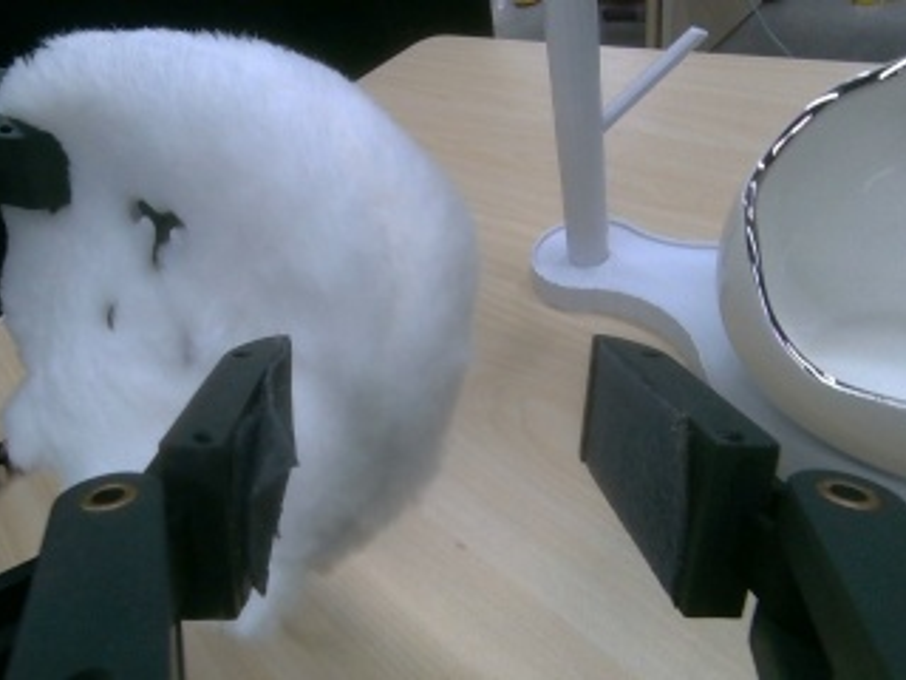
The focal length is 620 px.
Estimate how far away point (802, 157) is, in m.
0.175
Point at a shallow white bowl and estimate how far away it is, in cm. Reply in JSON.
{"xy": [853, 239], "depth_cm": 16.9}
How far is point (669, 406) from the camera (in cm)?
7.7
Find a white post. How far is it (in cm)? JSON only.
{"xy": [570, 32], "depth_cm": 23.1}
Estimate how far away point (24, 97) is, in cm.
15.0
